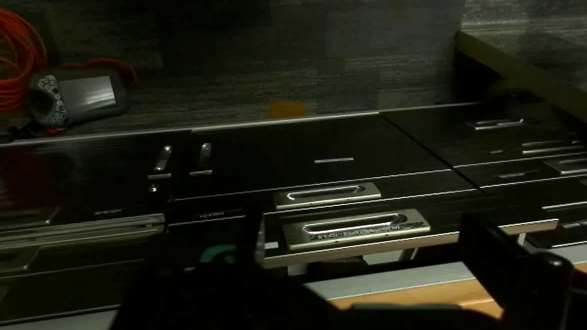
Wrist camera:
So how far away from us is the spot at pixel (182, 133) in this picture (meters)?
1.068 m.
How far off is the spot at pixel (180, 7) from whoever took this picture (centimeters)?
Roughly 112.0 cm.
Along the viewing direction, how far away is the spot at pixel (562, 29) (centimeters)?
Close to 132.6 cm.
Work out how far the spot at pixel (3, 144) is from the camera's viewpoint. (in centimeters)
It's about 107.8 cm away.
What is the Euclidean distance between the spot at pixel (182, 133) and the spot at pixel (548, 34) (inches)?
Looks like 51.6 in.
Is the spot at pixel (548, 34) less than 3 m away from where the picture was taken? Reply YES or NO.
YES
